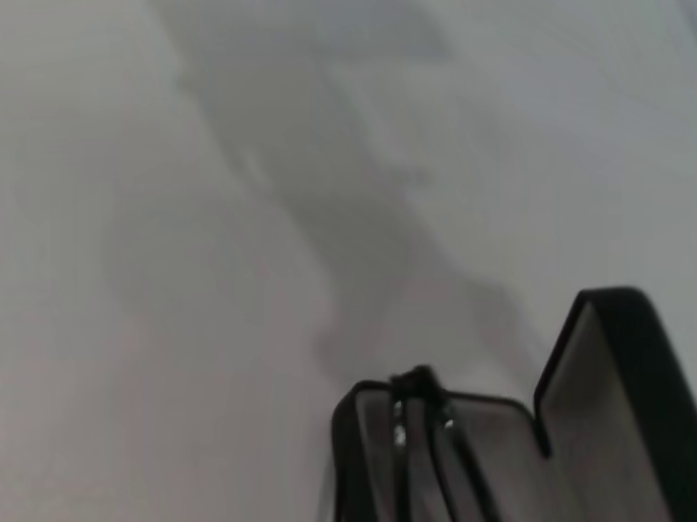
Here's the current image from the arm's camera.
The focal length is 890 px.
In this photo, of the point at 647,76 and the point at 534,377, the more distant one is the point at 647,76.
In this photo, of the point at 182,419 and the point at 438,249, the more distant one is the point at 438,249.
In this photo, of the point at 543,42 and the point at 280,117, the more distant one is the point at 543,42.
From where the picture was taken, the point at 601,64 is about 48.3 cm away.
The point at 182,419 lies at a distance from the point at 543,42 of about 31.1 cm.
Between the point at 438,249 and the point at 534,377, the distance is 5.7 cm.
